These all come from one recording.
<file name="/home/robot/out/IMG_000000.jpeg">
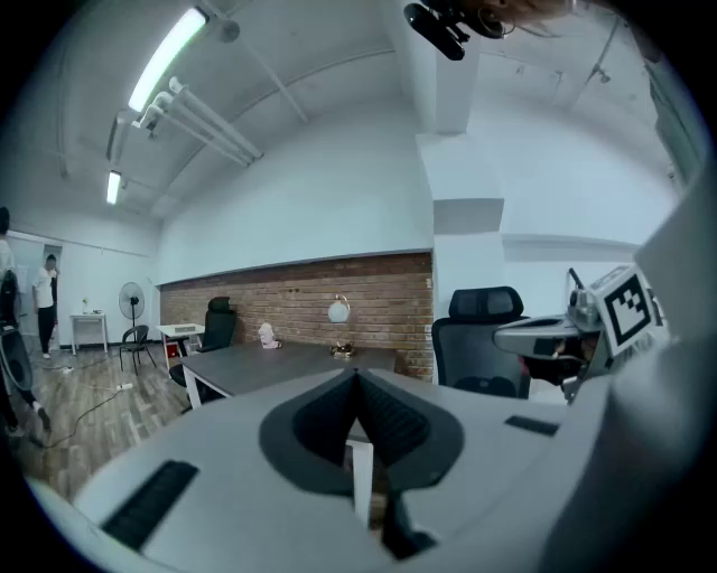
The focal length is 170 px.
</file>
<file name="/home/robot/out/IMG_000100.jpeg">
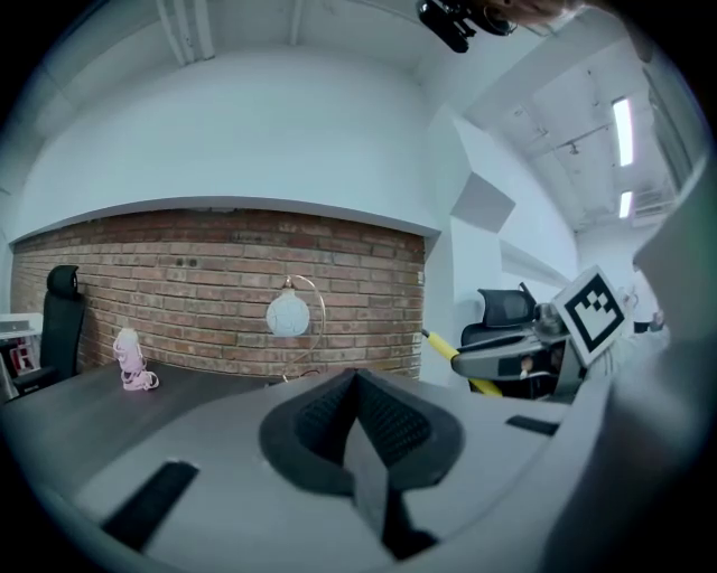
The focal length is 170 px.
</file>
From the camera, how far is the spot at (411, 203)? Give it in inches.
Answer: 26.7
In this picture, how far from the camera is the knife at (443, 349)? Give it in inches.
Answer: 7.7
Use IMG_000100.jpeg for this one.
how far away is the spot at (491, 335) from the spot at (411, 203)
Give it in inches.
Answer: 25.1
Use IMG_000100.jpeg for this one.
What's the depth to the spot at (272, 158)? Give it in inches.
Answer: 20.1
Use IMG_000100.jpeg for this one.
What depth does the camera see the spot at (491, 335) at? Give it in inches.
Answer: 21.4
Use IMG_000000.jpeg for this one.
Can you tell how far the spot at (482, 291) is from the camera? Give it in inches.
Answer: 28.8
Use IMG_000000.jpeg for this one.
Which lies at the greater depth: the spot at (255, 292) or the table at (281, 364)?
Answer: spot at (255, 292)
